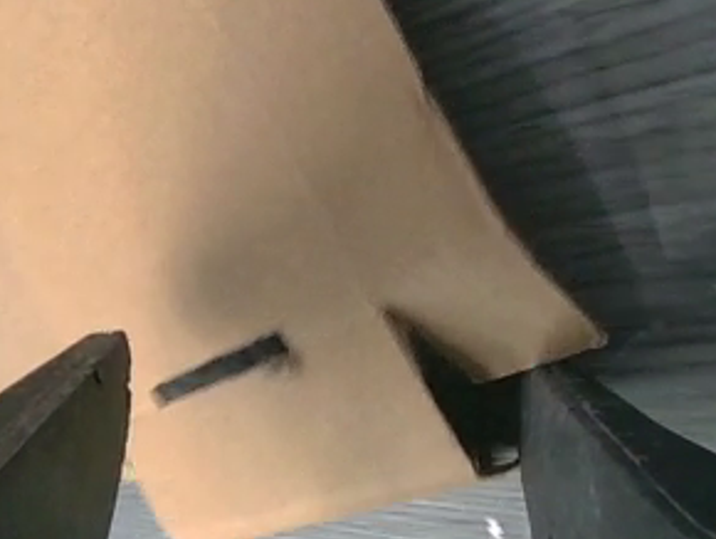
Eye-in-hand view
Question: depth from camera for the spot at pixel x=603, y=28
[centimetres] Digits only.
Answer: 11.7

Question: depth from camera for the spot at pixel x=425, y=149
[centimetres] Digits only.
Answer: 12.8

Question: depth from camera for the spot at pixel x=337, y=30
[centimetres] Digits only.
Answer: 12.7

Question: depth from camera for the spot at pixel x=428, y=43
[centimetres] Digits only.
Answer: 13.4

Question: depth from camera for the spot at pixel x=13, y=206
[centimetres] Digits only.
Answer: 19.3

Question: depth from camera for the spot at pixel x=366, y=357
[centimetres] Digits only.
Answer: 14.9

